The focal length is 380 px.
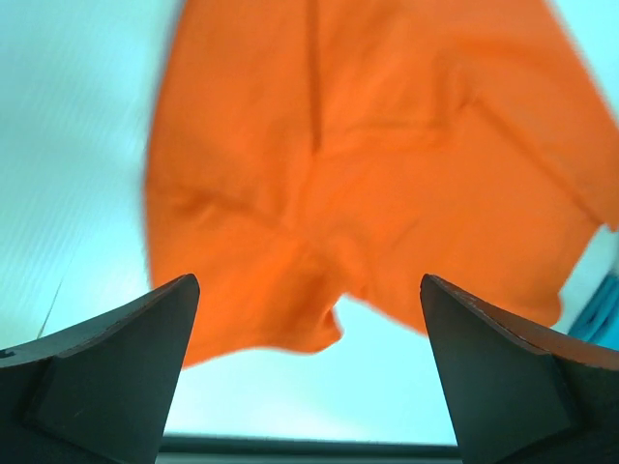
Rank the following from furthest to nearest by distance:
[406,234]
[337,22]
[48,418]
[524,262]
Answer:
[524,262]
[406,234]
[337,22]
[48,418]

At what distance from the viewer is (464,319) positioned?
0.107 m

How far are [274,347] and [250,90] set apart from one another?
7.75 inches

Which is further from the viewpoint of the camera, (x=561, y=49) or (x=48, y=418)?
(x=561, y=49)

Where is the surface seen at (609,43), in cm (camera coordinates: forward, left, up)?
(40.5, -33.5, 22.0)

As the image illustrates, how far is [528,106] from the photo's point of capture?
1.228 ft

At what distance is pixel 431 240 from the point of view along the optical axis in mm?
370

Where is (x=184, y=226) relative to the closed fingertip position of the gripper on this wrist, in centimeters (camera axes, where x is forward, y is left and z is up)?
(10.0, 7.7, 2.9)

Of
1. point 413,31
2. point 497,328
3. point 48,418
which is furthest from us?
point 413,31

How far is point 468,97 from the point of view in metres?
0.333

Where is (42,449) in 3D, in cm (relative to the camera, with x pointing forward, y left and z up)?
(7.0, 4.8, -3.7)

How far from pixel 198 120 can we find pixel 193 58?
0.115 feet

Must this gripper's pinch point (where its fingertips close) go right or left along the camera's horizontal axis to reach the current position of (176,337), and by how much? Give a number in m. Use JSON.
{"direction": "left", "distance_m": 0.041}

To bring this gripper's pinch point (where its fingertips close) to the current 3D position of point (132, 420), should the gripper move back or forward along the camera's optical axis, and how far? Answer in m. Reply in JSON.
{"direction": "back", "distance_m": 0.051}

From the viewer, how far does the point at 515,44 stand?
1.120 feet

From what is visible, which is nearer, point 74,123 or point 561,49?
point 74,123

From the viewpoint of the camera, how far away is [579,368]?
0.202 feet

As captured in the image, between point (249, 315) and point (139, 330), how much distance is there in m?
0.194

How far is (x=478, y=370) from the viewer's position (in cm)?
9.9

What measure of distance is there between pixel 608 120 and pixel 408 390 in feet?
1.339

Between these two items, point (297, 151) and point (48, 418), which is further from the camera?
point (297, 151)

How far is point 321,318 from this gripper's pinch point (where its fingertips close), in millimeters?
175

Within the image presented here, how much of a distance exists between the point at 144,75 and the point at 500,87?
1.014ft

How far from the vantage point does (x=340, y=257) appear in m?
0.322

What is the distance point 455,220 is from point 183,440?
0.314 metres

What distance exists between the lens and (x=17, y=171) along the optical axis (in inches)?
7.92

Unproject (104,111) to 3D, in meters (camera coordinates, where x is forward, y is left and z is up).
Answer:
(0.211, 0.111, 0.074)
